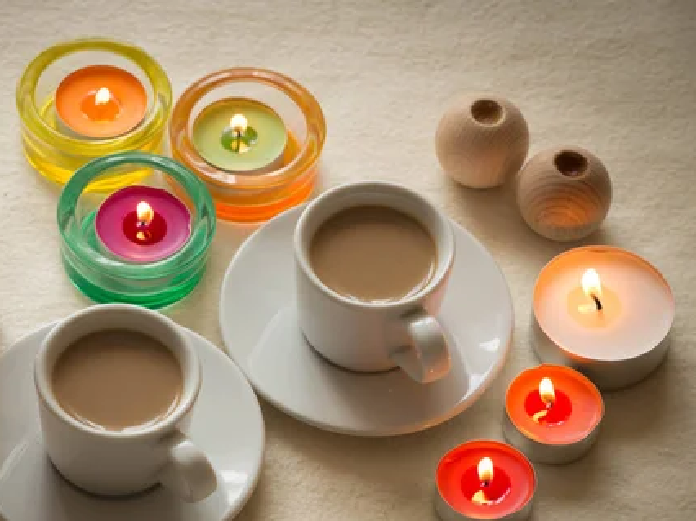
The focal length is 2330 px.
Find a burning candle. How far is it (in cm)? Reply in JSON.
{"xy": [603, 314], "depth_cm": 93.4}
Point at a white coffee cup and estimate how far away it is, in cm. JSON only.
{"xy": [131, 446], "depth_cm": 83.8}
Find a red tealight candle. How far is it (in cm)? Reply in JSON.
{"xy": [484, 489], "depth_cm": 89.5}
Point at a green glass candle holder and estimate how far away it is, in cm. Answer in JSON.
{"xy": [113, 262], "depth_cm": 93.0}
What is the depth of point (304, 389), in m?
0.91
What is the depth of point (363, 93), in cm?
100.8
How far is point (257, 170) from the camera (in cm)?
96.3
